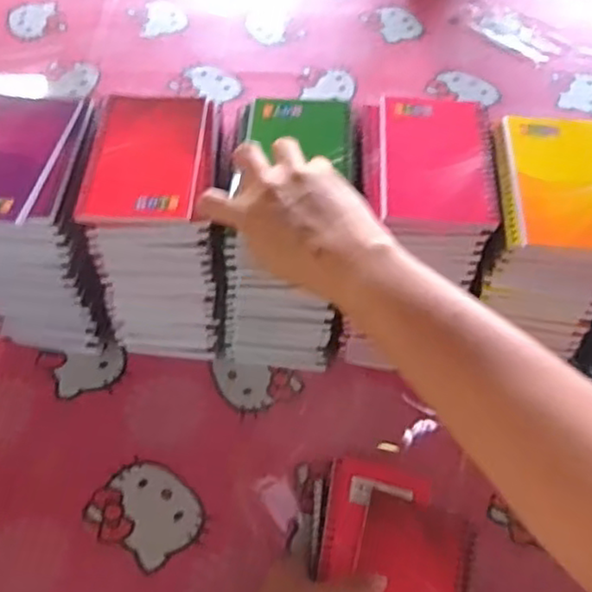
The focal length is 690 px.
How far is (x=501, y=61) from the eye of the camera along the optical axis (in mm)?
875

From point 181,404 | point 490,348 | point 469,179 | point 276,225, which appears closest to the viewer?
point 490,348

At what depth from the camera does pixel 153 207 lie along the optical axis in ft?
1.624

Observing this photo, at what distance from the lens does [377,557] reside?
0.502 meters

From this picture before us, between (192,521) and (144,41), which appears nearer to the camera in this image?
(192,521)

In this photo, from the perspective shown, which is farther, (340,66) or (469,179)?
(340,66)

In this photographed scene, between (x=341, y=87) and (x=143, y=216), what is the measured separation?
0.430 metres

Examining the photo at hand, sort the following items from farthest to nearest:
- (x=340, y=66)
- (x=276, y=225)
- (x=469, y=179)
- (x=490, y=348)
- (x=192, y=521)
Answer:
1. (x=340, y=66)
2. (x=192, y=521)
3. (x=469, y=179)
4. (x=276, y=225)
5. (x=490, y=348)

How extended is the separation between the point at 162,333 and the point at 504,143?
0.330 metres

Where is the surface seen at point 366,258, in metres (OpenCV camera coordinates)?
(0.039, -0.021, 0.384)

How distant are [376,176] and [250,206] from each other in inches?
5.02

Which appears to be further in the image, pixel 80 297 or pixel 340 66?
pixel 340 66

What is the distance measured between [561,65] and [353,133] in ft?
1.565

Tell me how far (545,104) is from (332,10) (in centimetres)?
31.7

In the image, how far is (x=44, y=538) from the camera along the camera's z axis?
1.789ft

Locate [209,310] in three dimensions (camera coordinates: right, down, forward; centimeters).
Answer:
(-7.1, 1.2, 57.4)

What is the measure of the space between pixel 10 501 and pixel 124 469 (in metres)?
0.090

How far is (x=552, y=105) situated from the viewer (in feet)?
2.724

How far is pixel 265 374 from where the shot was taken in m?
0.624

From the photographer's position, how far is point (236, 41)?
2.913 ft

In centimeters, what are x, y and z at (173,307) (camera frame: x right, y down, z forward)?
(-10.2, 0.9, 58.0)

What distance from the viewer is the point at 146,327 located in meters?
0.609

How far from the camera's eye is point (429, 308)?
362mm
